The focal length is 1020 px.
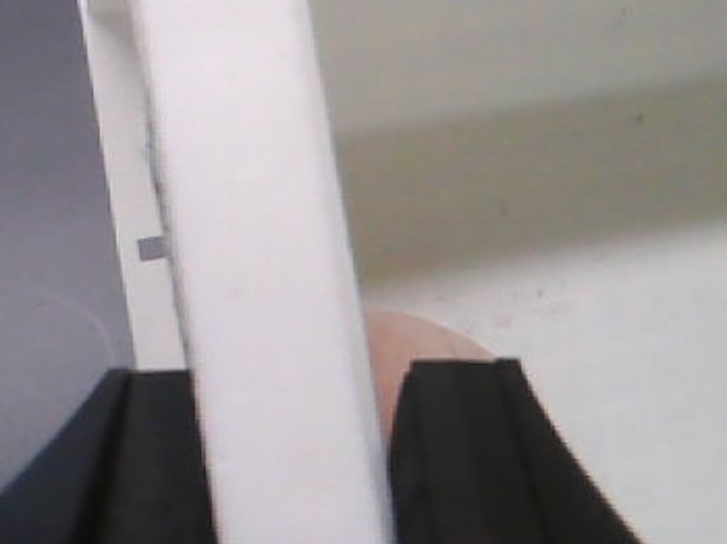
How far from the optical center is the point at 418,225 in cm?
33.0

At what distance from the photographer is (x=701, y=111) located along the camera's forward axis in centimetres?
33.8

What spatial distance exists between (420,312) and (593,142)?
7.9cm

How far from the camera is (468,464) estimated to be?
92mm

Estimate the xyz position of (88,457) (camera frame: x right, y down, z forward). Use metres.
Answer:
(-0.025, 0.017, 0.093)

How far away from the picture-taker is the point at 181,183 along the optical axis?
0.311 ft

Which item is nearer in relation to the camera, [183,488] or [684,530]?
[183,488]

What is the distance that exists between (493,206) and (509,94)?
3.7cm

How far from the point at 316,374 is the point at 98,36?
1.073 ft

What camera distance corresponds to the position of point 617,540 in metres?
0.085

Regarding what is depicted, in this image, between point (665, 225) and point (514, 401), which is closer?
point (514, 401)

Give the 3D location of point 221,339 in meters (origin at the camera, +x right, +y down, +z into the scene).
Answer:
(-0.013, 0.006, 0.093)

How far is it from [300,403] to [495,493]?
0.060ft

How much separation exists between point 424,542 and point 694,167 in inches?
11.07

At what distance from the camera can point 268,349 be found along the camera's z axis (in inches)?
3.67

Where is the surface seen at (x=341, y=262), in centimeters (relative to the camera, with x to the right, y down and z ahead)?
(-0.2, -0.1, 9.6)

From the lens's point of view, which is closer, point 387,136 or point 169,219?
point 169,219

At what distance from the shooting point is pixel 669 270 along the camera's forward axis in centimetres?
33.8

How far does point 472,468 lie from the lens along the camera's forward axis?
0.299 feet

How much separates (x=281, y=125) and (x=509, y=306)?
0.244 meters

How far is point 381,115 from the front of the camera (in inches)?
12.90
